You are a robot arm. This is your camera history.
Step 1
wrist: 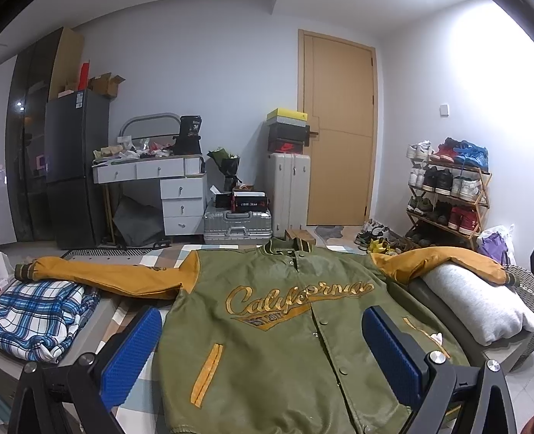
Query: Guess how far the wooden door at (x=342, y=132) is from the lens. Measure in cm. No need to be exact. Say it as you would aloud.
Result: Two hundred twenty-two centimetres.
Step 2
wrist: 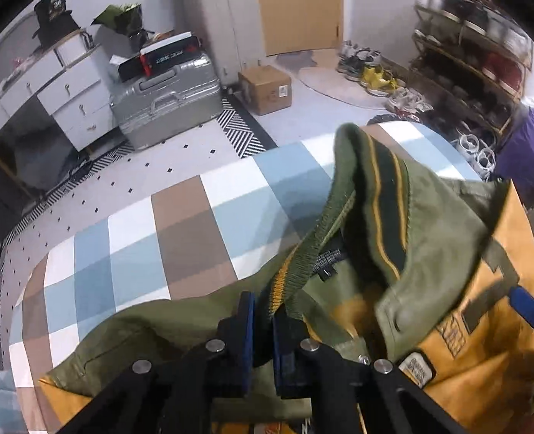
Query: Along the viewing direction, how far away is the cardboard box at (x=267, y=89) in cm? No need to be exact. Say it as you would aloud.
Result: Ninety-one centimetres.
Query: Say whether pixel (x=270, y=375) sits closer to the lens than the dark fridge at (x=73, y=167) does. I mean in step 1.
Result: Yes.
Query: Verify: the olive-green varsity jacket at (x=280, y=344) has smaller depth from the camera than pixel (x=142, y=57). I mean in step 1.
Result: Yes.
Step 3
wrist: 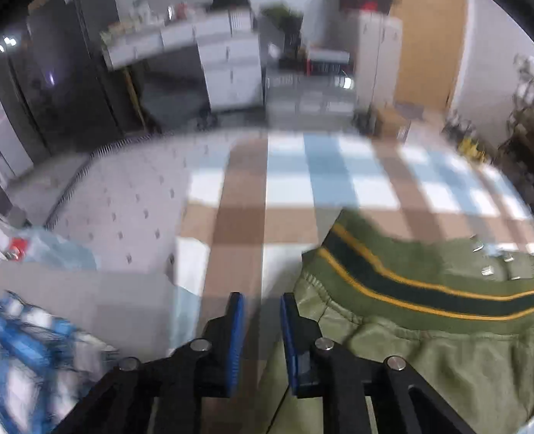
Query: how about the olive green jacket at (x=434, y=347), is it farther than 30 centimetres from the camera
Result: No.
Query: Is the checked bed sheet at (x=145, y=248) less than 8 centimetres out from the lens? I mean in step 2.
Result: No.
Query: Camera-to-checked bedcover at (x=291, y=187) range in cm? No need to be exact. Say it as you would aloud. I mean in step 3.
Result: Thirty centimetres.
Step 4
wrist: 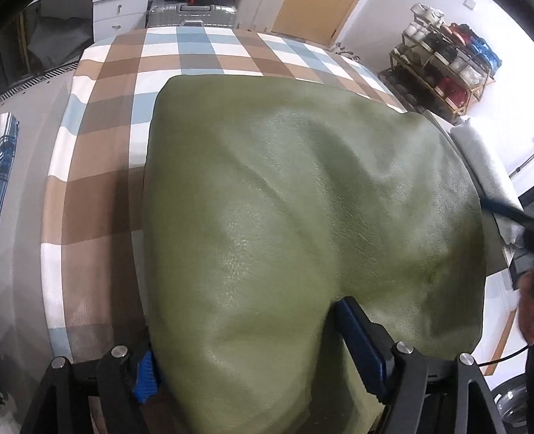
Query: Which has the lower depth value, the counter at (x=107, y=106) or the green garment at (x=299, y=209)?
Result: The green garment.
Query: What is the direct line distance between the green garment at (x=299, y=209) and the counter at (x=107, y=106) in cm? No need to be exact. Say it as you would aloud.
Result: Twenty-two centimetres.
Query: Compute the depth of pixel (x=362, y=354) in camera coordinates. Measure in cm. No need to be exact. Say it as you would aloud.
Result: Seven centimetres.
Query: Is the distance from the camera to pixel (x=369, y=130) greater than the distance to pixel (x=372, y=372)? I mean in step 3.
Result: Yes.
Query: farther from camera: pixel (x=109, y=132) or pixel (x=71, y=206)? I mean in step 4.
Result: Pixel (x=109, y=132).
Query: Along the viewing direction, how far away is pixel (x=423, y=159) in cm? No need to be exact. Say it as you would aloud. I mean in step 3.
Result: Thirty-six centimetres.
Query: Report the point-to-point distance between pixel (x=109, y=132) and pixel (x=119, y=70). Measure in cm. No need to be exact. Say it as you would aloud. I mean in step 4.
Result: Thirteen centimetres.
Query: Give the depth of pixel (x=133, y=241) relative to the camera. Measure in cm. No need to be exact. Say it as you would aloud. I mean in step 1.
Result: One hundred sixty-four centimetres.
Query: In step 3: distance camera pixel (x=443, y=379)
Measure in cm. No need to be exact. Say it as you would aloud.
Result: Eleven centimetres.
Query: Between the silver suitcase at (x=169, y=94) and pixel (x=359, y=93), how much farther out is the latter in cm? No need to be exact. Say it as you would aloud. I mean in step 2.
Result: Twenty-seven centimetres.
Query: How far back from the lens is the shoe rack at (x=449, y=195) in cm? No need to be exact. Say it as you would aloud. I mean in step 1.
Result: One hundred fourteen centimetres.
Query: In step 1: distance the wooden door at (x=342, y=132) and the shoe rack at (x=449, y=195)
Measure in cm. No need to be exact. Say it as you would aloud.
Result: One hundred thirty-three centimetres.
